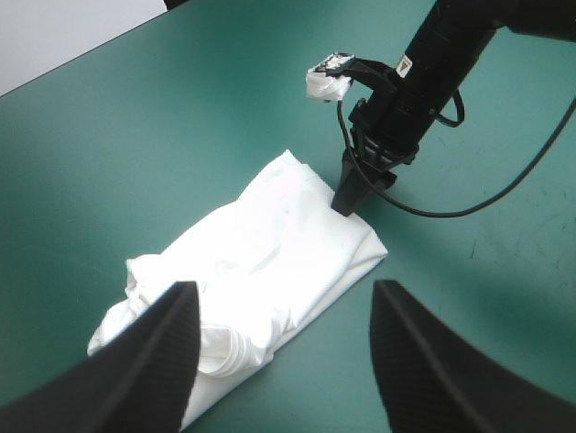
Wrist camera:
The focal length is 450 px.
Which one is farther, camera-wise: point (279, 329) or point (212, 142)? -> Point (212, 142).
Which one is farther, camera-wise: point (361, 37) or the T-shirt @ (261, 252)? -> Point (361, 37).
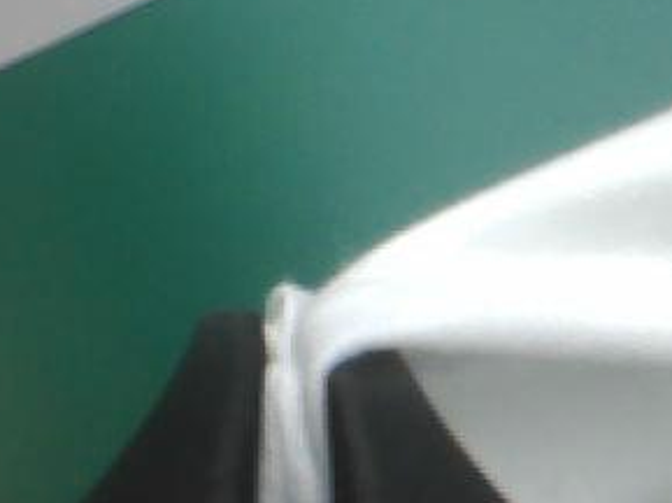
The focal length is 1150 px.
Which one is farther, camera-wise: point (131, 429) or point (54, 126)? -> Point (54, 126).
